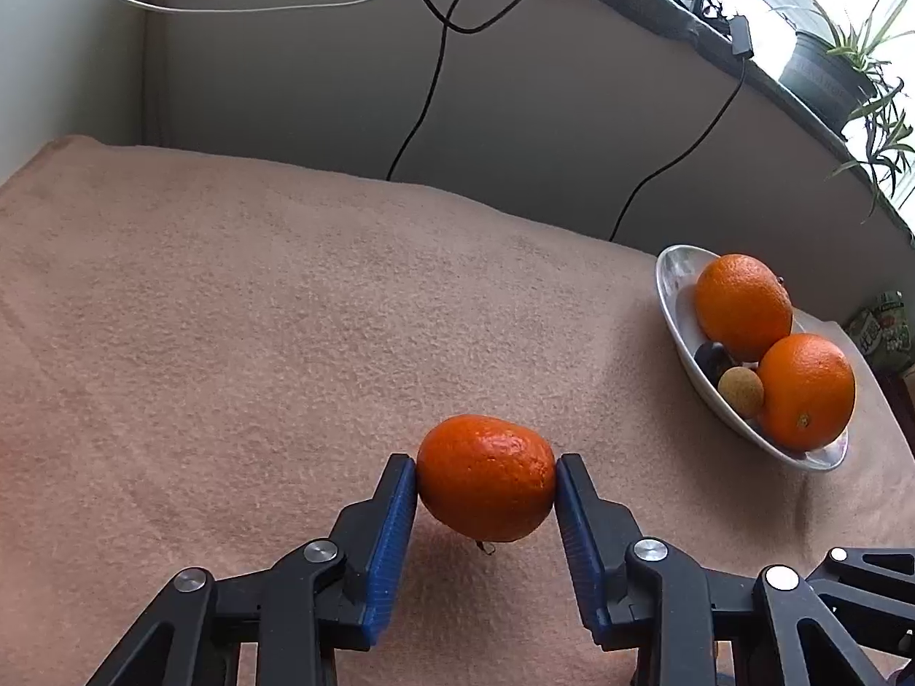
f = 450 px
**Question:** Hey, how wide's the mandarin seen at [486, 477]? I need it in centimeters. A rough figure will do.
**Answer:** 4 centimeters, roughly.

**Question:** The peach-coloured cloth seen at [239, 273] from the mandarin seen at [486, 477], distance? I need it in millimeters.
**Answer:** It's about 139 millimeters.

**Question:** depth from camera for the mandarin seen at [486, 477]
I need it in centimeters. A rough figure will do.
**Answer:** The mandarin seen at [486, 477] sits about 11 centimeters away.

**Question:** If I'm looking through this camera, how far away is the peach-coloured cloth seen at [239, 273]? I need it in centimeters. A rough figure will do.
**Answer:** 17 centimeters or so.

